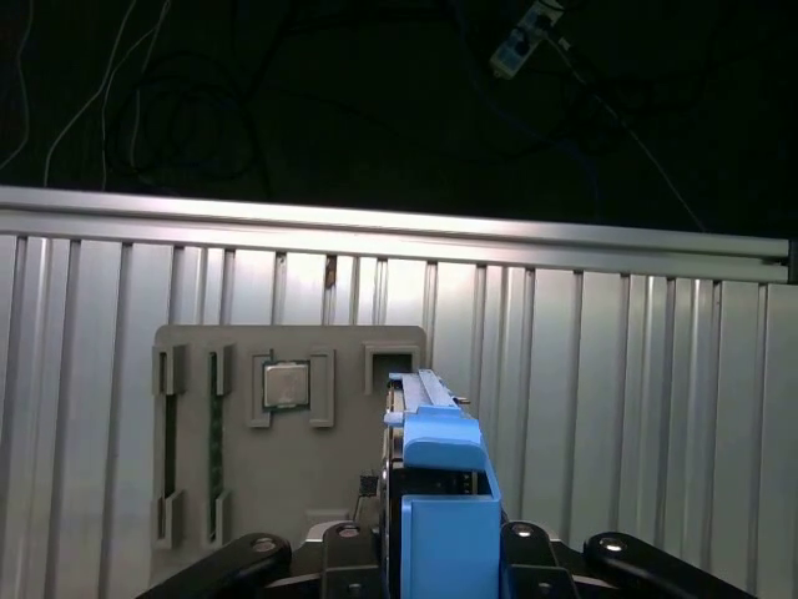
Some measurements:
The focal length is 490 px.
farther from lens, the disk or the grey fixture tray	the grey fixture tray
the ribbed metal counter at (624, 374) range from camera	40.2 centimetres
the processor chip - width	3.3 centimetres
